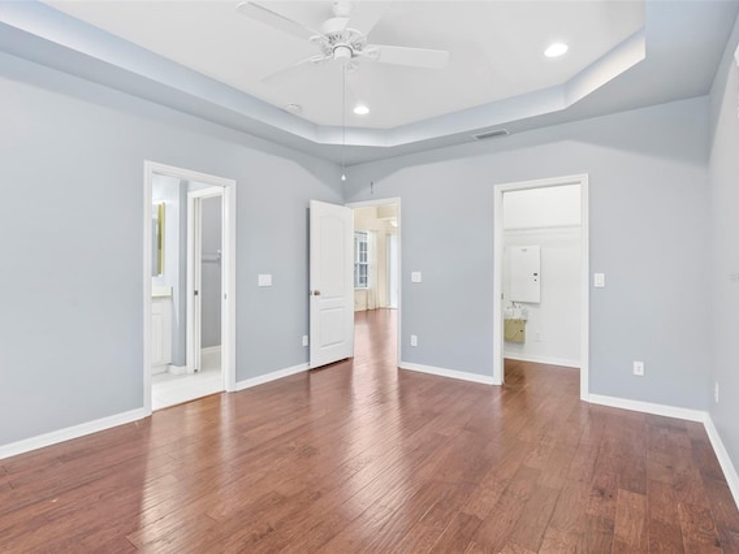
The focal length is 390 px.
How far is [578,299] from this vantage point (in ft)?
16.5

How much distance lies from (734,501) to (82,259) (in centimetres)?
443

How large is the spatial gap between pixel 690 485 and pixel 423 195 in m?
3.55

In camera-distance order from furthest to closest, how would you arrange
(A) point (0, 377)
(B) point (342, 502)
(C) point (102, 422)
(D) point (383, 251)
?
(D) point (383, 251), (C) point (102, 422), (A) point (0, 377), (B) point (342, 502)

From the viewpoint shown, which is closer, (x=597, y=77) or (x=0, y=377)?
(x=0, y=377)

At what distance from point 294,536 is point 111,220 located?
2.71m

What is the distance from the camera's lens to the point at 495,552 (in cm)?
178

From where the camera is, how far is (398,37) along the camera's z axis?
275 centimetres

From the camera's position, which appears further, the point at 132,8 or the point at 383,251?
the point at 383,251

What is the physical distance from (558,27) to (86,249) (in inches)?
148

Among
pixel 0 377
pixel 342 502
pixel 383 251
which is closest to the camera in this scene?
pixel 342 502

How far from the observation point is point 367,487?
2285 mm

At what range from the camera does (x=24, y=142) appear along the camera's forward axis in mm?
2645

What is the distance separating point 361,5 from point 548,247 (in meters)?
4.16

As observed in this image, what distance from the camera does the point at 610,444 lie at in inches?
113

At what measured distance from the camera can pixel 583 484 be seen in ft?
7.68

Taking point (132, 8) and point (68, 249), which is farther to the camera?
point (68, 249)

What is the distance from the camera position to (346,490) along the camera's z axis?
224 centimetres

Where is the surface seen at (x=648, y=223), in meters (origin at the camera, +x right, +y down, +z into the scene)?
(2.46, -0.48, 3.52)

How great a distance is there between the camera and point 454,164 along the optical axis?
4.60 meters

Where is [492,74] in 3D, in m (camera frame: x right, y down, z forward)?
(1.03, -1.70, 3.32)

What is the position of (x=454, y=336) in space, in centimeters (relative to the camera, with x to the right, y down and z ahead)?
(99, 69, 460)

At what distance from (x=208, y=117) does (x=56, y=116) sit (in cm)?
122
